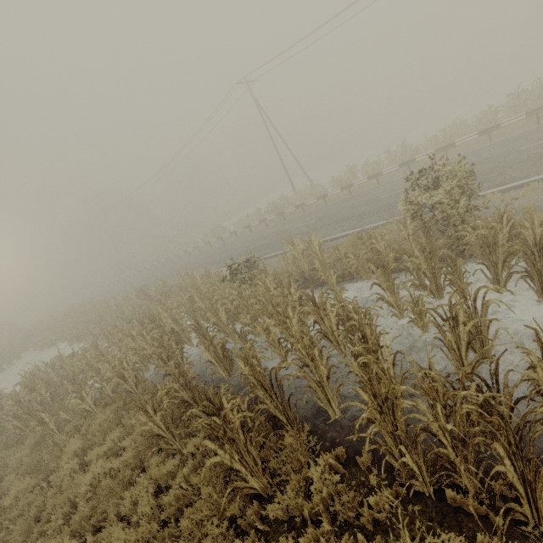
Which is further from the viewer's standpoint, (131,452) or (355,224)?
(355,224)

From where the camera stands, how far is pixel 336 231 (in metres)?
14.0

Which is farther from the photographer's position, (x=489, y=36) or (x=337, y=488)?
(x=489, y=36)

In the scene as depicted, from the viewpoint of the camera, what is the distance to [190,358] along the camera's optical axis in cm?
1052

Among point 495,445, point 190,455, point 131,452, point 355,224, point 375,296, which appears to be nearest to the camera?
point 495,445

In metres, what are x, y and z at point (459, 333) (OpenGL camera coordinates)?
(3.21, -1.05, -4.64)

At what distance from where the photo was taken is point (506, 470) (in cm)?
266

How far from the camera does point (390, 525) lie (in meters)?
3.60

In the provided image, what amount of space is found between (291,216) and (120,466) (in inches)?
814

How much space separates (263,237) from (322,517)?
1782 centimetres

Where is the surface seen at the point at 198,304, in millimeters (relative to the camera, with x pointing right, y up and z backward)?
(-3149, -1401, -11648)

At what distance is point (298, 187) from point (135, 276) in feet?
98.2

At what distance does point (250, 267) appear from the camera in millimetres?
11531

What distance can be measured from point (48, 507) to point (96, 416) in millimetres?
2962

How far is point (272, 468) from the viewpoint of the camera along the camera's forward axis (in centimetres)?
502

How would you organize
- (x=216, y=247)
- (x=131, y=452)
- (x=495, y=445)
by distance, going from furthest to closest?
(x=216, y=247), (x=131, y=452), (x=495, y=445)

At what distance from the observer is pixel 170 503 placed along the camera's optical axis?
519cm

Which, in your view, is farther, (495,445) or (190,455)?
(190,455)

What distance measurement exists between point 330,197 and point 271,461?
20.9 meters

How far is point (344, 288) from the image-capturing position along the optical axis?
8.95 metres
